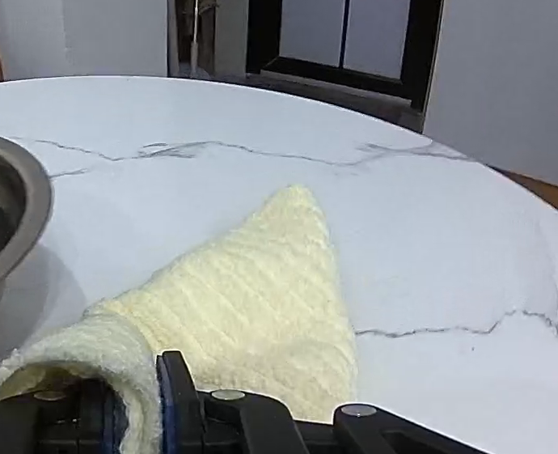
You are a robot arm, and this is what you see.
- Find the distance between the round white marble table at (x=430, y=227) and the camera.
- The depth is 11.4 inches.
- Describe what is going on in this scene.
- A black gripper is at a pale yellow, textured cloth that lies partly folded on a white tabletop with grey veins. The edge of a metallic, bowl-like object shows at the left. Behind the table are pale surfaces and a dark frame with light panels.
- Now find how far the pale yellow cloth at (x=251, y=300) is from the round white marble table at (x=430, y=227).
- Roughly 5.1 inches in a straight line.
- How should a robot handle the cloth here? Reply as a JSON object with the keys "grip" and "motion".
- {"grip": "pinch a fold or edge of the fabric firmly between the fingers", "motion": "lift slowly and keep the loose fabric from catching on nearby objects"}
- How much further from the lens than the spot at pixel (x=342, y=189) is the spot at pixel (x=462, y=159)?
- 1.9 inches.
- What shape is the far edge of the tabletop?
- Curved, like part of a circle
